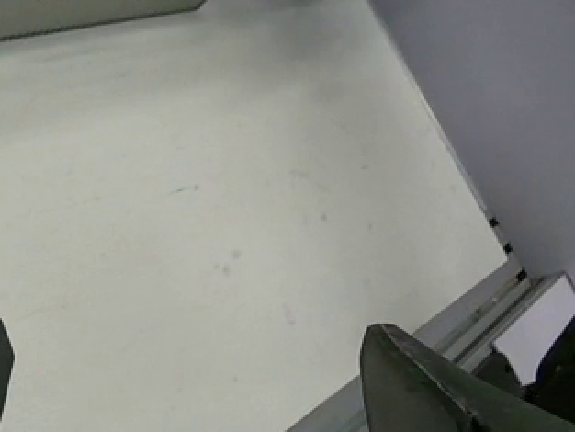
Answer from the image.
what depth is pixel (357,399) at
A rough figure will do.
47 cm
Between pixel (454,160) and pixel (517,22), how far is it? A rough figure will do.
14 cm
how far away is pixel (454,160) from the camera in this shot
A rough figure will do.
71 cm
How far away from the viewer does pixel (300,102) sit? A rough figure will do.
57 cm
